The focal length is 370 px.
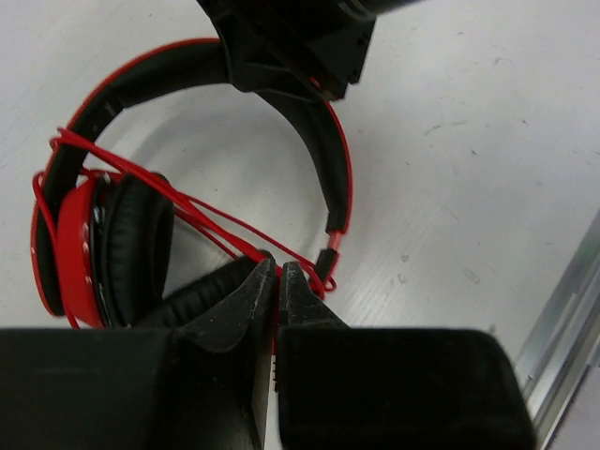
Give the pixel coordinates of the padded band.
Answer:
(122, 84)

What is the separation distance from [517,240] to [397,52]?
0.173 meters

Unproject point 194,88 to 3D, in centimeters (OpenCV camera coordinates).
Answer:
(-7.5, -10.6, 27.8)

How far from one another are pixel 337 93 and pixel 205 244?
0.472 ft

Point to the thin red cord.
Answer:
(202, 216)

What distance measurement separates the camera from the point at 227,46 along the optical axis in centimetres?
18.7

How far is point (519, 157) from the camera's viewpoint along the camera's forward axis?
0.934ft

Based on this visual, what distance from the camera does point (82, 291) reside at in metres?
0.171

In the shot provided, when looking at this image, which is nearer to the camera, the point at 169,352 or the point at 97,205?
the point at 169,352

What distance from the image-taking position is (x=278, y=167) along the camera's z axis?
27.3 cm

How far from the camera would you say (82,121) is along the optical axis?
199 mm

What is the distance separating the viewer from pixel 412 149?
0.281 m

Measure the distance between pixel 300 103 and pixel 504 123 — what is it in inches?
7.07

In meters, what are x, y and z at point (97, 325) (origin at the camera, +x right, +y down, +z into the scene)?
(-0.094, 0.047, 0.176)

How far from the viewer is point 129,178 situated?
179 mm

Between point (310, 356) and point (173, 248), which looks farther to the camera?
point (173, 248)

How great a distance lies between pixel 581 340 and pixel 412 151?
18.9 centimetres

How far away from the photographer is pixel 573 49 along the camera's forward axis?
0.301 m

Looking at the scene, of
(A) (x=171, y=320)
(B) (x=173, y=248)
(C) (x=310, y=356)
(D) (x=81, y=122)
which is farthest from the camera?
(B) (x=173, y=248)

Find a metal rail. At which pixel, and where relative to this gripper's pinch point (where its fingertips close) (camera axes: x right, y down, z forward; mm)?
[562,329], offset (206, 58, 121)
